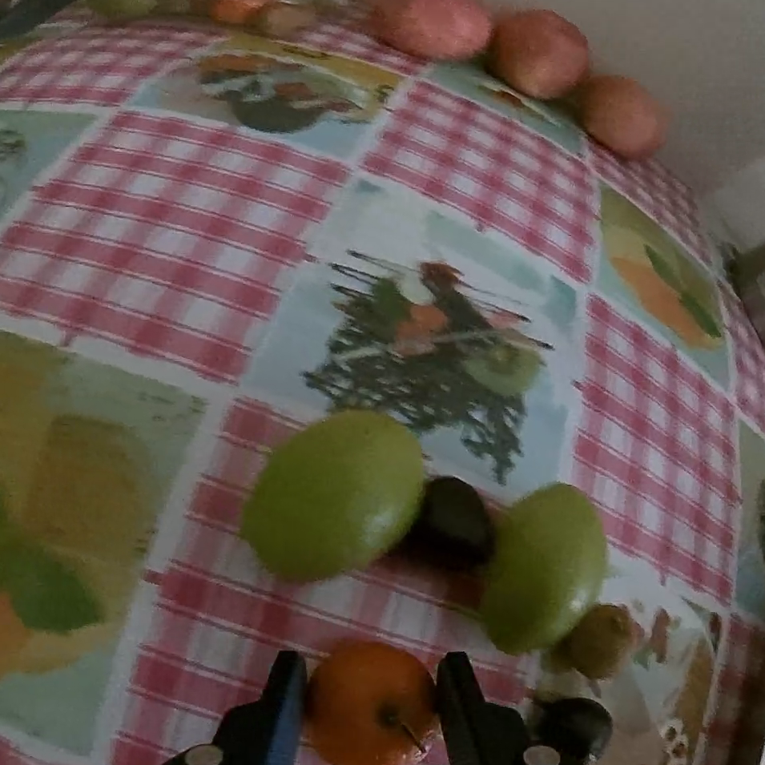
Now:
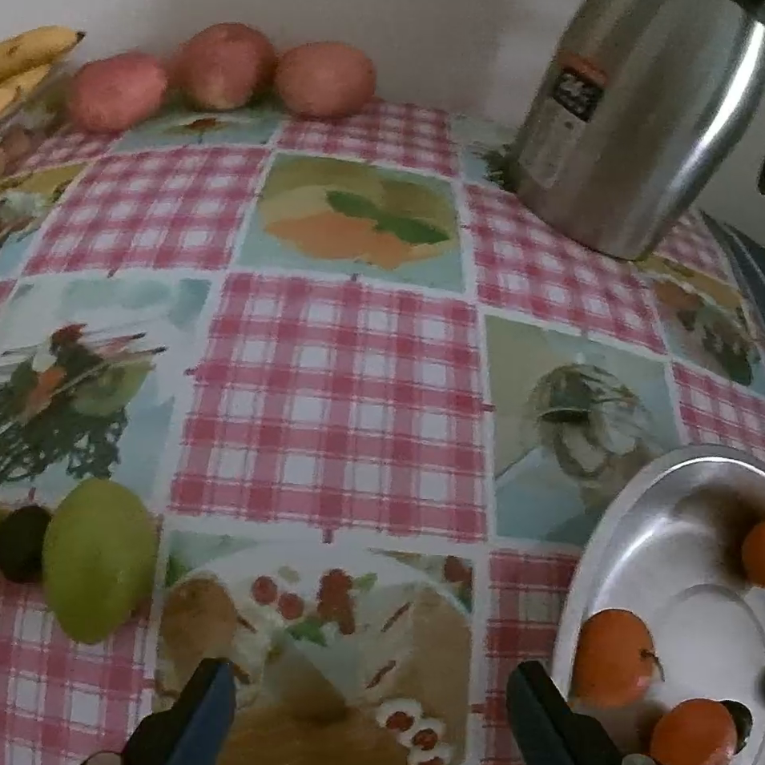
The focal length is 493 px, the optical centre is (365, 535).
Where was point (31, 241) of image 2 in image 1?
[362, 133]
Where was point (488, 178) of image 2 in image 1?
[726, 277]
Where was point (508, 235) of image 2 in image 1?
[746, 345]
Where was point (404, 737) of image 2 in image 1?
[669, 746]
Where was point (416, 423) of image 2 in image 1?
[707, 499]
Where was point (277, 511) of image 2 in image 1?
[637, 548]
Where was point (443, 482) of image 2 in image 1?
[716, 553]
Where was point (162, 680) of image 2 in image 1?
[539, 691]
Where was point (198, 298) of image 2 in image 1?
[568, 304]
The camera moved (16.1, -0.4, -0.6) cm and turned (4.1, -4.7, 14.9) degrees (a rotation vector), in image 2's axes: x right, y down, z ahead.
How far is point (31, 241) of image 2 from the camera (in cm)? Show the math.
Match in image 1: (362, 133)
Lens distortion: too large to triangulate
Estimated depth ≈ 20.0 cm
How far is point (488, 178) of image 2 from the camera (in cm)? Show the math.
Match in image 1: (726, 277)
Lens distortion: too large to triangulate
Estimated depth ≈ 26.8 cm
